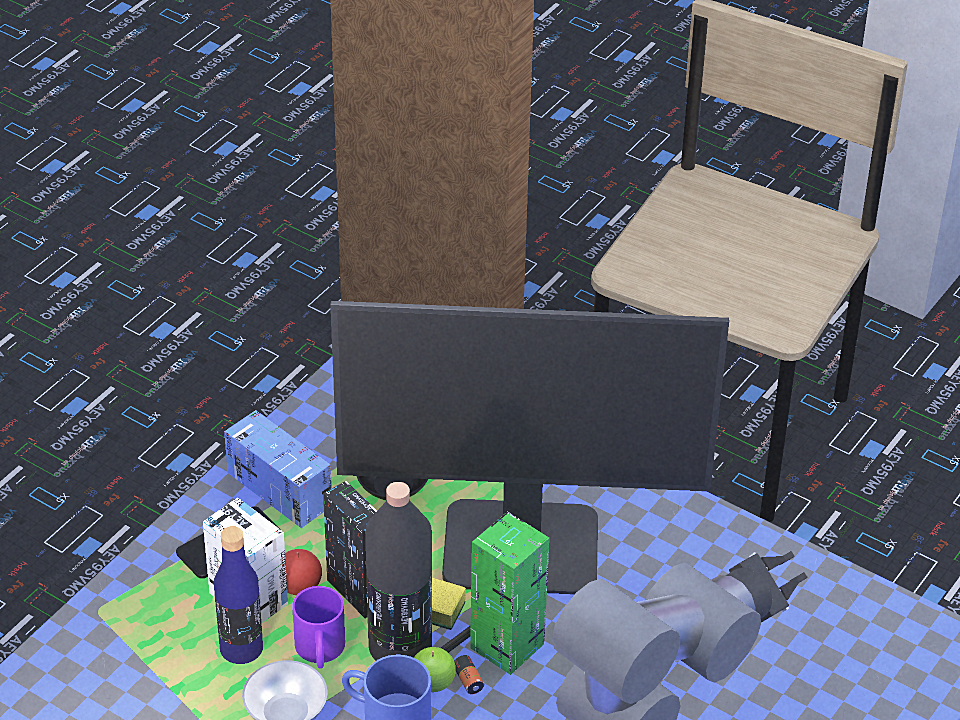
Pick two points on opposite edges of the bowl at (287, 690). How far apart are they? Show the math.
Real span ~ 11.1 cm
Opposite edges: (243, 690), (326, 690)
Span in pixels = 326 - 243 = 83 px
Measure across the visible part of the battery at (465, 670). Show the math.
Real span ~ 5.5 cm
Opposite edges: (459, 657), (477, 692)
Span in pixels = sqrt((477 - 459)**2 + (692 - 657)**2) = 39 px
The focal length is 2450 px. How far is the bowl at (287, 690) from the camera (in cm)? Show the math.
Distance from the camera = focal length * real span / span in pixels = 2450 * 11.1 / 83 = 327.7 cm
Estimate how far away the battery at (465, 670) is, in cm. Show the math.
Distance from the camera = focal length * real span / span in pixels = 2450 * 5.5 / 39 = 345.5 cm
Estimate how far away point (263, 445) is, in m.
3.549
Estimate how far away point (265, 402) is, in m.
4.996
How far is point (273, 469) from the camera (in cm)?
352.0
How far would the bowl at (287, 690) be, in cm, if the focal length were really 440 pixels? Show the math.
Distance from the camera = focal length * real span / span in pixels = 440 * 11.1 / 83 = 58.8 cm
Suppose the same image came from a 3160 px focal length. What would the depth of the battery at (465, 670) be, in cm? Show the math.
Distance from the camera = focal length * real span / span in pixels = 3160 * 5.5 / 39 = 445.6 cm
